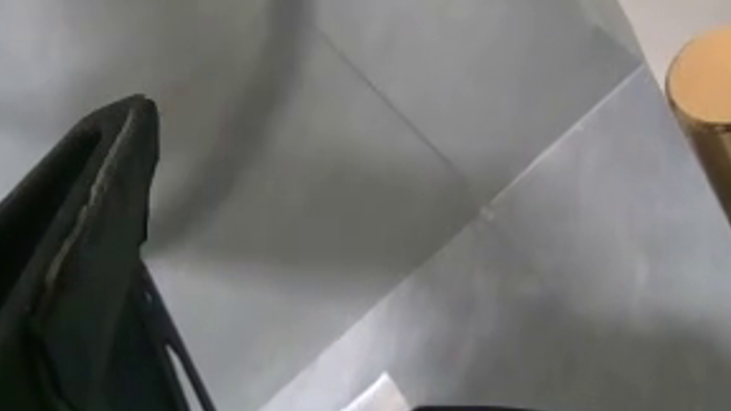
Give me the range from the camera to pixel column 488, row 52.
30.9 inches.

Which is at a greater distance from the camera, pixel column 229, row 300 or pixel column 328, row 120?
Pixel column 229, row 300.

Check whether the distance from the camera to pixel column 381, row 158 is below 60 inches. Return a boolean.
True

Report the depth value at pixel column 211, row 204.
30.9 inches.

Compute the depth of pixel column 442, row 95 in camera coordinates.
31.6 inches.

